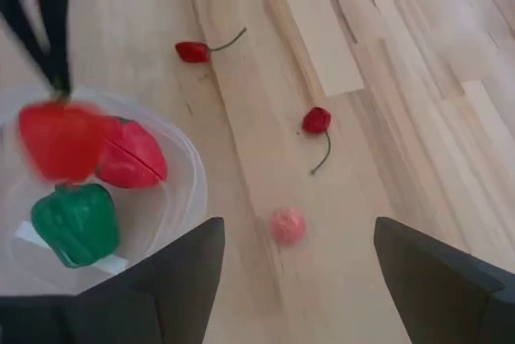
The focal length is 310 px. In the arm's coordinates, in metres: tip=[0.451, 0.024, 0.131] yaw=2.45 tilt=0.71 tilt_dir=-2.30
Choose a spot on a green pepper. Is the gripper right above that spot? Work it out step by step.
Green pepper: pixel (75, 225)
Where the gripper would land: (284, 258)
Offset right in the image ≈ -0.129 m
Offset up in the image ≈ 0.015 m
Image right, in the arm's axes = (cos(yaw), sin(yaw)) = (cos(2.45), sin(2.45)) = (-0.770, 0.638)
Image up, in the arm's axes = (-sin(yaw), cos(yaw)) = (-0.638, -0.770)
Move = offset right × image right + offset up × image up = -0.129 × (-0.770, 0.638) + 0.015 × (-0.638, -0.770) = (0.090, -0.094) m
Target = tip + move = (0.451, 0.024) + (0.090, -0.094) = (0.541, -0.070) m
Distance to move = √(0.090² + (-0.094)²) = 0.130 m
Lined up (within 0.02 m)? 0.130 ≥ 0.02, so no
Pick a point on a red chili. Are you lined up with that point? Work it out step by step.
Red chili: pixel (194, 51)
Where the gripper would land: (284, 258)
Offset right in the image ≈ -0.081 m
Offset up in the image ≈ 0.181 m
Image right, in the arm's axes = (cos(yaw), sin(yaw)) = (cos(2.45), sin(2.45)) = (-0.770, 0.638)
Image up, in the arm's axes = (-sin(yaw), cos(yaw)) = (-0.638, -0.770)
Move = offset right × image right + offset up × image up = -0.081 × (-0.770, 0.638) + 0.181 × (-0.638, -0.770) = (-0.053, -0.191) m
Target = tip + move = (0.451, 0.024) + (-0.053, -0.191) = (0.398, -0.167) m
Distance to move = √((-0.053)² + (-0.191)²) = 0.198 m
Lined up (within 0.02 m)? 0.198 ≥ 0.02, so no
